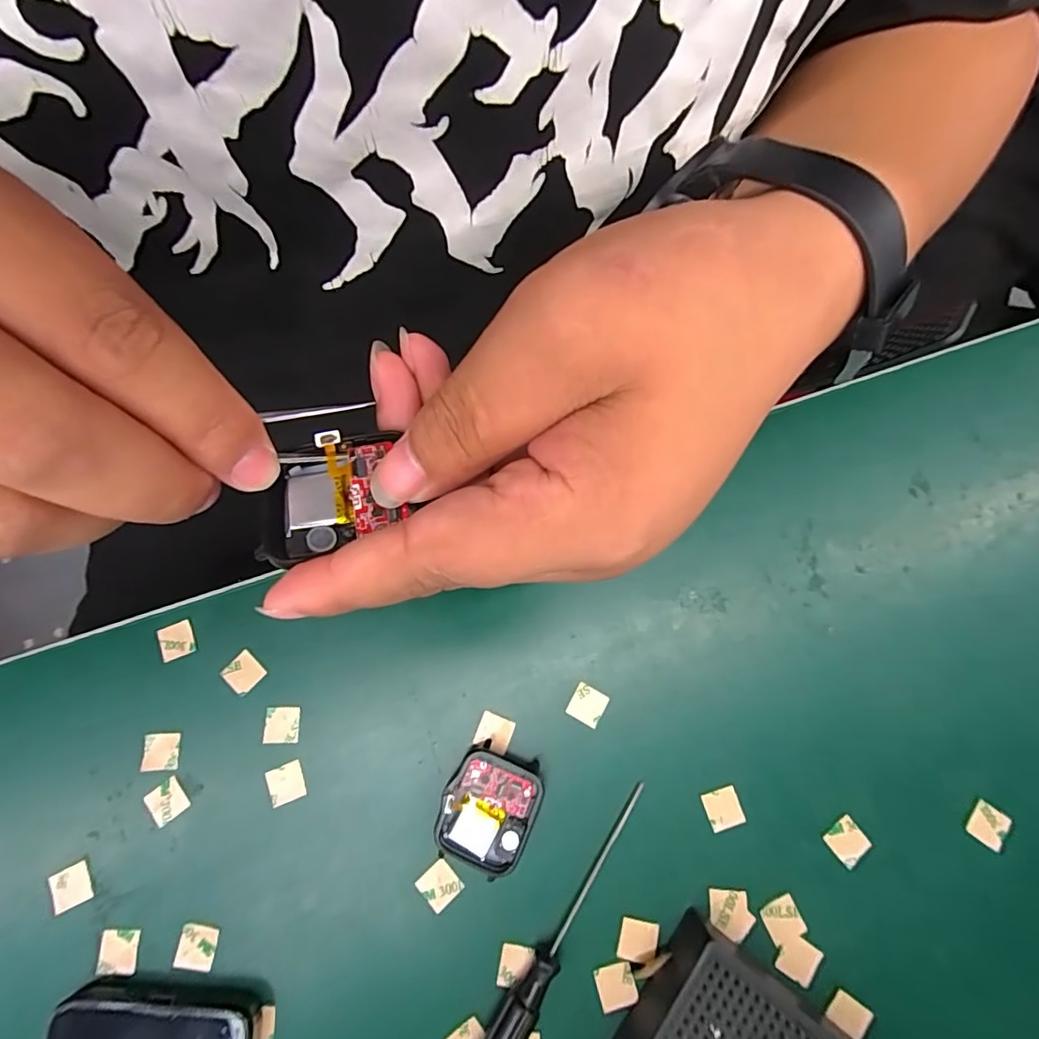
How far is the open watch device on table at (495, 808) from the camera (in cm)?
22.2
